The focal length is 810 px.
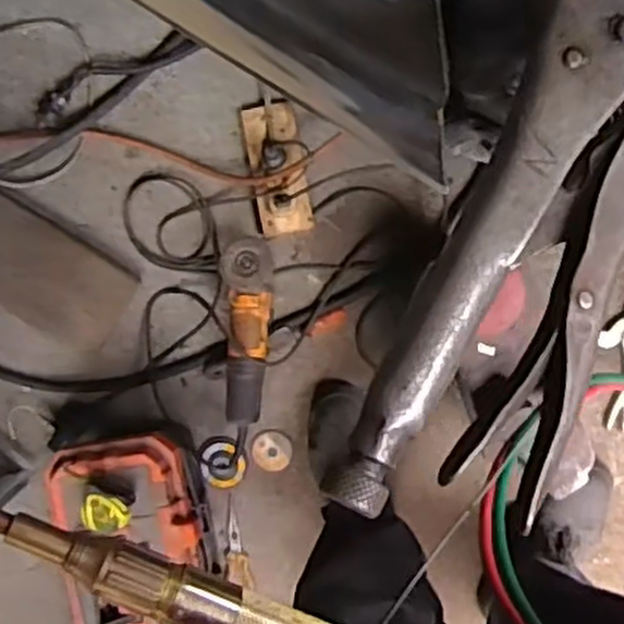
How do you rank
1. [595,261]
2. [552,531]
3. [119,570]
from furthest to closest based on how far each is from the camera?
[552,531] > [119,570] > [595,261]

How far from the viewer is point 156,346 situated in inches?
52.19

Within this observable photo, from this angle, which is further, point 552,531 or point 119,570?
point 552,531

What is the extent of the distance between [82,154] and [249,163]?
0.275m

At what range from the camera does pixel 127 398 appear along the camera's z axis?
126.6 cm

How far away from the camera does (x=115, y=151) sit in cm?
130.2

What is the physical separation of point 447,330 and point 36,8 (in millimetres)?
1290

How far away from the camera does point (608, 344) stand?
1252 mm

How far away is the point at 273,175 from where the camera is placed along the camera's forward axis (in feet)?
4.070

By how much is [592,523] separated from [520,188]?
1142 millimetres

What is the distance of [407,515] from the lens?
49.86 inches

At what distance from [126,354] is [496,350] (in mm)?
610

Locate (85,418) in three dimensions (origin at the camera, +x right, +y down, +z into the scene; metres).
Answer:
(-0.366, 0.173, 1.298)

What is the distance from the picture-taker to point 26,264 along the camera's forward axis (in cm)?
131.8

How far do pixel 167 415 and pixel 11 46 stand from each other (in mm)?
646

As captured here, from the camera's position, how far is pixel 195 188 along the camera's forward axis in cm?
129.2

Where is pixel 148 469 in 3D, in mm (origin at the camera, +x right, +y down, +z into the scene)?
(-230, 223, 1131)

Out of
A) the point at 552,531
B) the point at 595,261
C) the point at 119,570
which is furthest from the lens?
the point at 552,531

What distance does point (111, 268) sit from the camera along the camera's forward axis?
131.7 cm

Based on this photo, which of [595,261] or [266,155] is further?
[266,155]

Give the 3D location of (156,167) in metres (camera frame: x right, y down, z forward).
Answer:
(-0.251, -0.231, 1.303)

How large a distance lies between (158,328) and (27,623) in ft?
1.885

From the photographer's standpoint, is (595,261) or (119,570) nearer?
(595,261)
